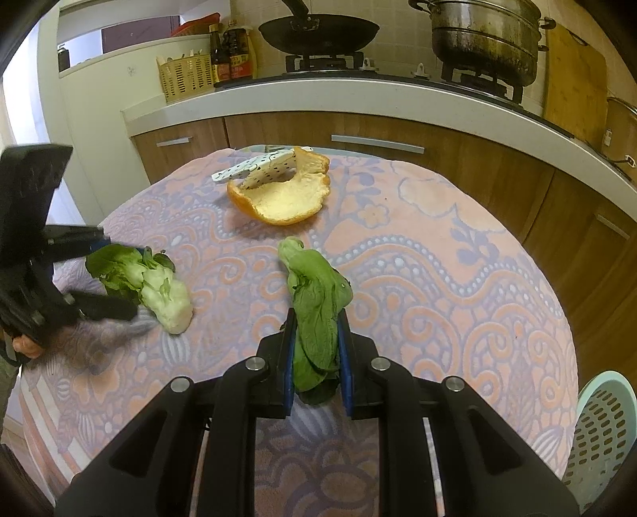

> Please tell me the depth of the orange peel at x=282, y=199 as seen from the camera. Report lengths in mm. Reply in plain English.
215 mm, roughly.
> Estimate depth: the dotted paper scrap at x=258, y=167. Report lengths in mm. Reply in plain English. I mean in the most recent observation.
It's roughly 197 mm from the lens.
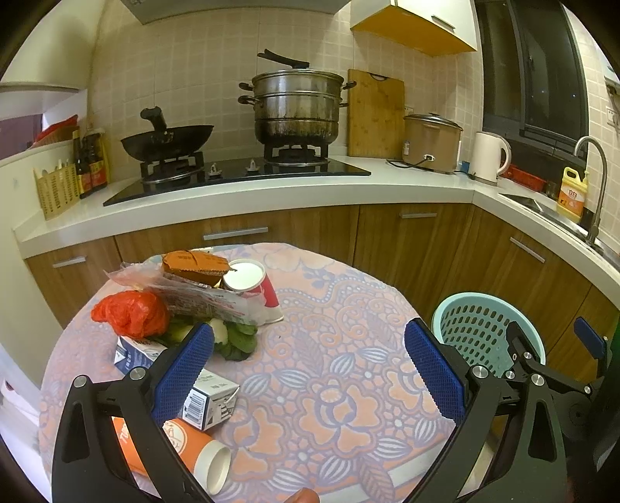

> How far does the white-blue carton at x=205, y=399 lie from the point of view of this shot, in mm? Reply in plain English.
It's roughly 147 mm from the lens.
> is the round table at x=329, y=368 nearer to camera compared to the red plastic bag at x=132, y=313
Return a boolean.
False
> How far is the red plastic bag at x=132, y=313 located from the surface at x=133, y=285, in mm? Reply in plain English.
Roughly 35 mm.
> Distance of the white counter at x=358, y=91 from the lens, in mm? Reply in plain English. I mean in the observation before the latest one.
It's roughly 278 mm from the lens.
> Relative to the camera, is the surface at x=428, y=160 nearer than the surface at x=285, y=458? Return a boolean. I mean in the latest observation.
False
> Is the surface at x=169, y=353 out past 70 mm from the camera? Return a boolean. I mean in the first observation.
True
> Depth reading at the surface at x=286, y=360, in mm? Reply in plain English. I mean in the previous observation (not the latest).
That's 83 mm.
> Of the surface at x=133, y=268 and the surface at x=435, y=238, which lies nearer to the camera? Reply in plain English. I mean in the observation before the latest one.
the surface at x=133, y=268
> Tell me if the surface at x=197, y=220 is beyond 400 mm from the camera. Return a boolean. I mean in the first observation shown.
False
